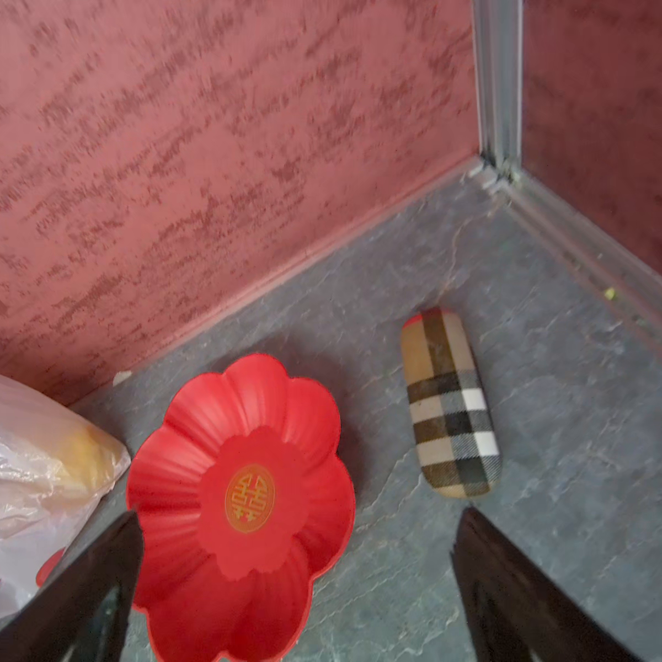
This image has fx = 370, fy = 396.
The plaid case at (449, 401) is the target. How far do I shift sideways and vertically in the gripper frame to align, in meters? right: 0.129 m and down: 0.103 m
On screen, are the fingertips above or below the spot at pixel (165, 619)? above
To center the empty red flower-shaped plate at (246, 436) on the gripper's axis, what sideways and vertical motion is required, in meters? left: 0.056 m and down: 0.212 m
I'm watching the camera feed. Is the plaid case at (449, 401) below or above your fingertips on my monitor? above
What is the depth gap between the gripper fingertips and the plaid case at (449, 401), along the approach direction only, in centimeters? approximately 18.9 cm
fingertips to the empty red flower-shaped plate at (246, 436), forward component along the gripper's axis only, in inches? approximately 10.6 in
